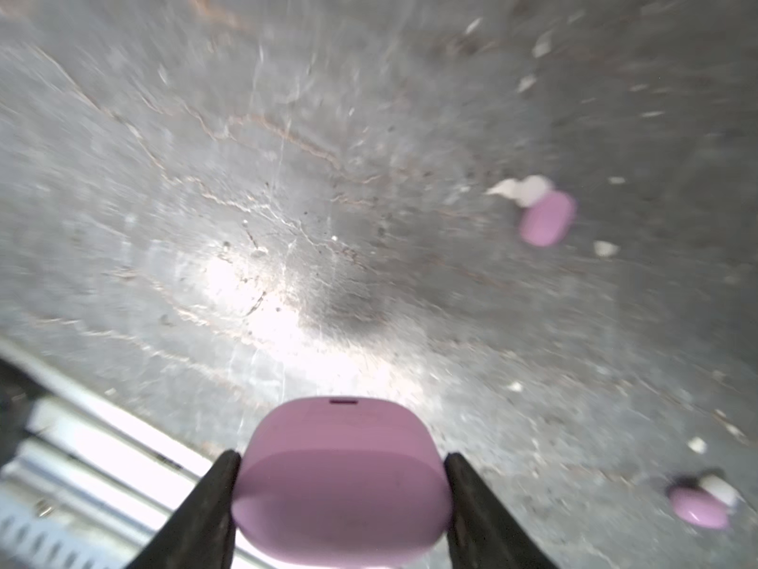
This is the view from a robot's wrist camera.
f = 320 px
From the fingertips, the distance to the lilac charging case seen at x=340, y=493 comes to one centimetre.
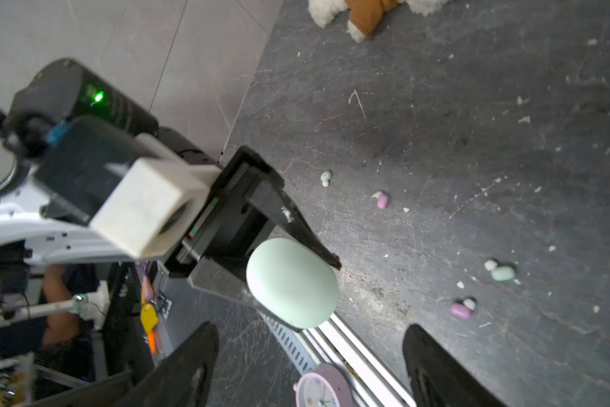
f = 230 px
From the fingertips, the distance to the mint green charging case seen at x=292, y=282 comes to four centimetres.
